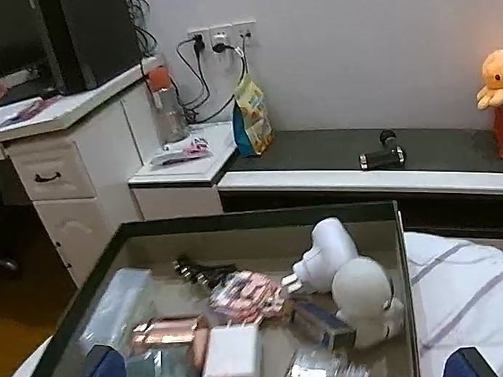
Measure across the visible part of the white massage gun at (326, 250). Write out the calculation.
Physical size ≈ 5.6 cm
Opposite edges: (301, 281), (345, 229)
Size in pixels = √((345 - 301)² + (281 - 229)²) = 68 px
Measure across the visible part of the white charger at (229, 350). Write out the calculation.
Physical size ≈ 4.0 cm
Opposite edges: (207, 348), (260, 355)
Size in pixels = √((260 - 207)² + (355 - 348)²) = 53 px
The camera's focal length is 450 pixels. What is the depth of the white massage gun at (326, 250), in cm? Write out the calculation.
Depth = focal length · physical size / size in pixels = 450 · 5.6 / 68 = 37.1 cm
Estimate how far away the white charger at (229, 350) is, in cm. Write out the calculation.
Depth = focal length · physical size / size in pixels = 450 · 4.0 / 53 = 34.0 cm
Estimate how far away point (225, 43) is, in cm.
134.1
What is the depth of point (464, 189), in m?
1.017
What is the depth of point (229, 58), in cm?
136.2
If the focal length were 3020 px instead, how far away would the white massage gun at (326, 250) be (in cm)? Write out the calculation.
Depth = focal length · physical size / size in pixels = 3020 · 5.6 / 68 = 248.7 cm
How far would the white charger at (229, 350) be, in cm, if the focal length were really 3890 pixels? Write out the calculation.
Depth = focal length · physical size / size in pixels = 3890 · 4.0 / 53 = 293.6 cm
